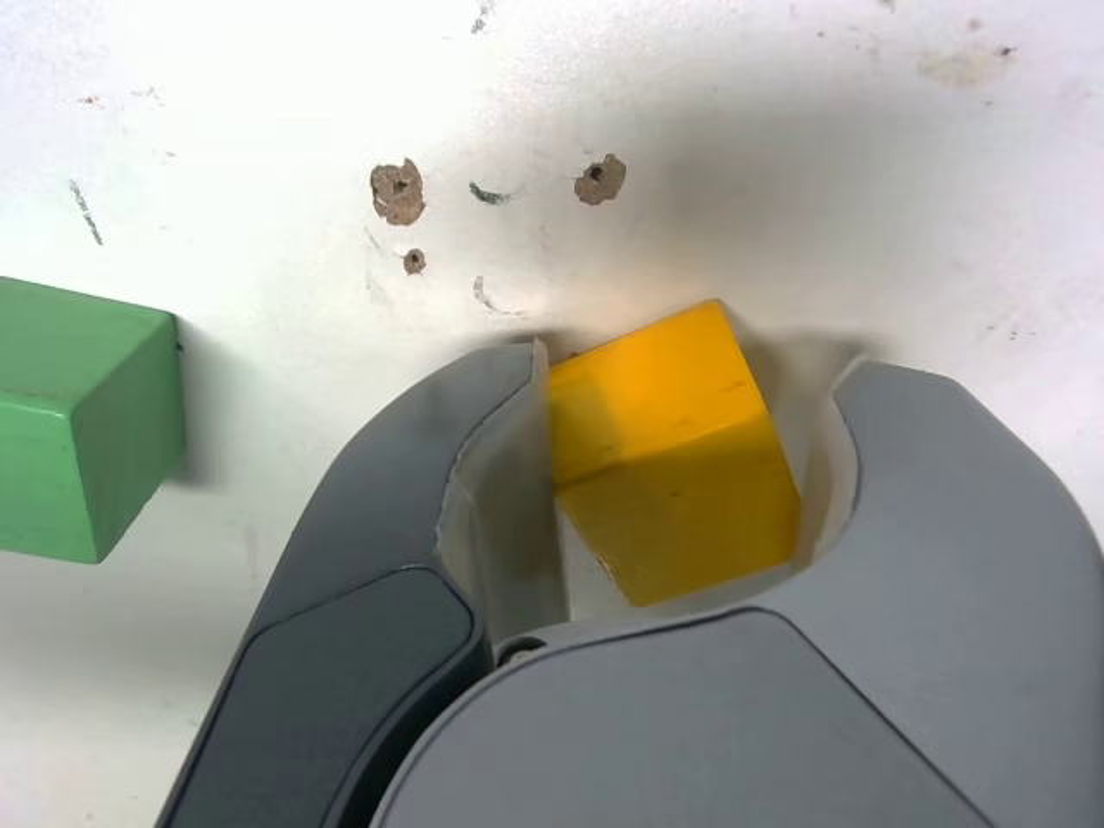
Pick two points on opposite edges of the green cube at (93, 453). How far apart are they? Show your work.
Physical size ≈ 5.6 cm
Opposite edges: (93, 297), (93, 563)
Apparent size = 563 − 297 = 266 px
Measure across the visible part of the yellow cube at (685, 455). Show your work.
Physical size ≈ 4.0 cm
Opposite edges: (562, 506), (771, 420)
Apparent size = √((771 − 562)² + (506 − 420)²) = 226 px
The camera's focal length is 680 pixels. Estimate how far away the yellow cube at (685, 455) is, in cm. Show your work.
Distance from the camera = focal length × physical size / apparent size = 680 × 4.0 / 226 = 12.0 cm
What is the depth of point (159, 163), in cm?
12.9
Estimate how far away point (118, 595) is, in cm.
20.1
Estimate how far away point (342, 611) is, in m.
0.072
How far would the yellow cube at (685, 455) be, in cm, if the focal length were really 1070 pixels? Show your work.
Distance from the camera = focal length × physical size / apparent size = 1070 × 4.0 / 226 = 18.9 cm
